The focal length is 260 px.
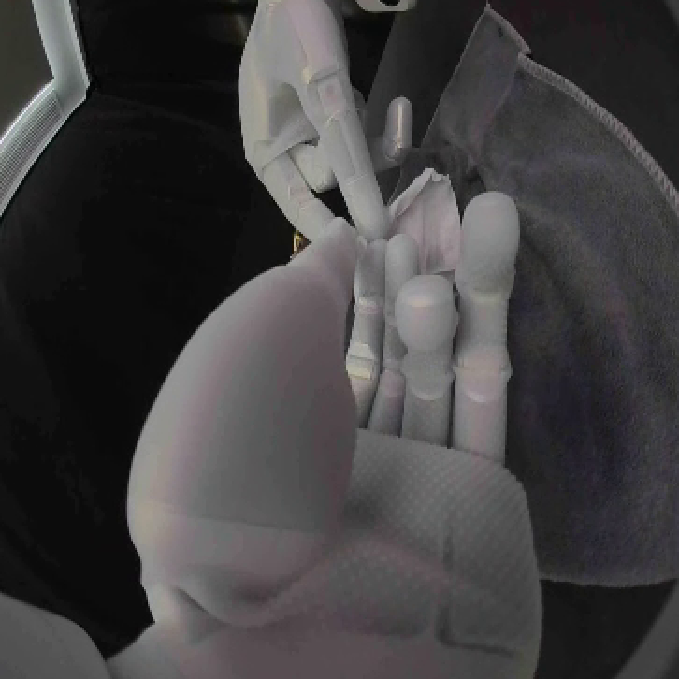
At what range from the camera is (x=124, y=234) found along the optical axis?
0.647 meters

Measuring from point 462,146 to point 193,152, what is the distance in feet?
3.294

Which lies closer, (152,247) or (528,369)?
(528,369)

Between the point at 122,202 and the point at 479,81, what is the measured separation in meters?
1.075

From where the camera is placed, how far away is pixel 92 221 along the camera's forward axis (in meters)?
0.612

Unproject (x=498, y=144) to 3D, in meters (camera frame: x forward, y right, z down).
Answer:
(0.135, 0.113, -0.102)

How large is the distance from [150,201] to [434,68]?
935 mm

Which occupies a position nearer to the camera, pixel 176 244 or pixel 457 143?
pixel 457 143

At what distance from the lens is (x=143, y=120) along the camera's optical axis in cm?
73.3

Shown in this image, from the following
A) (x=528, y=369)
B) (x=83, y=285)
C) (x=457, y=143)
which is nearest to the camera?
(x=528, y=369)

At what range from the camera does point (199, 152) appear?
775 mm

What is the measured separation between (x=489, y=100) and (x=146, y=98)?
141.9 cm

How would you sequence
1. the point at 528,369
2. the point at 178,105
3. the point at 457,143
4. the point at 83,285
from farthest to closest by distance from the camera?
the point at 178,105
the point at 83,285
the point at 457,143
the point at 528,369

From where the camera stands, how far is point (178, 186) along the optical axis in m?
0.732

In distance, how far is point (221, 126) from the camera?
0.819 metres

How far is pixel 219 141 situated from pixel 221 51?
350mm

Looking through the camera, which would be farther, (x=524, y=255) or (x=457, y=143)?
(x=457, y=143)

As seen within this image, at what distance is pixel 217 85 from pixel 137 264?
768 mm

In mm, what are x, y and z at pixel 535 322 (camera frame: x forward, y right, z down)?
(113, 104, -4)

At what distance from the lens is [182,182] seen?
2.424ft

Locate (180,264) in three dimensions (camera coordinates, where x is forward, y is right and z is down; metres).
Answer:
(0.695, -0.507, -0.185)

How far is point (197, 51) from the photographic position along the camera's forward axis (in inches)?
26.81

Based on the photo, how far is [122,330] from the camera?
0.598 meters
